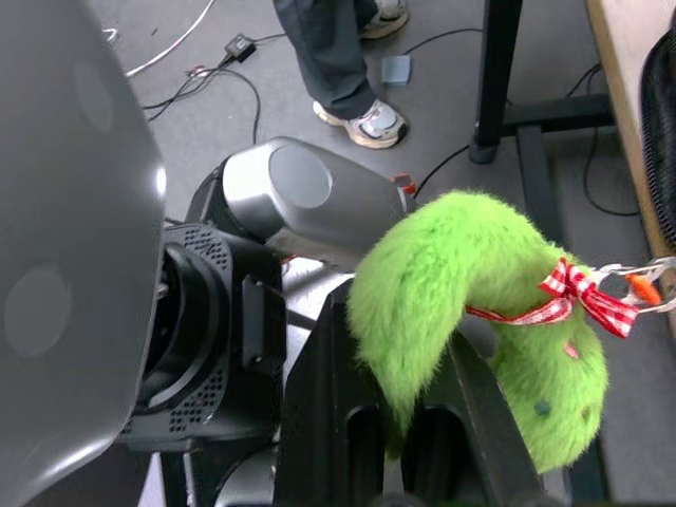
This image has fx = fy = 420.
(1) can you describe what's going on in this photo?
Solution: a black gripper is reaching toward a fuzzy bright green plush item with a ribbon tied on it. silver and black robot parts fill the left side. behind them there's a grey floor with cables, and someone in dark pants is standing there.
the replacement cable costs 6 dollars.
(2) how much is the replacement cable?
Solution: it costs 6 dollars.
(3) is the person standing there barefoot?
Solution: no, they're wearing sneakers.
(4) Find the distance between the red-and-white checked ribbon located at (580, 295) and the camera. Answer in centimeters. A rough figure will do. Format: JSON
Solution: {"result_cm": 8}
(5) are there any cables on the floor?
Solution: yes, several cables
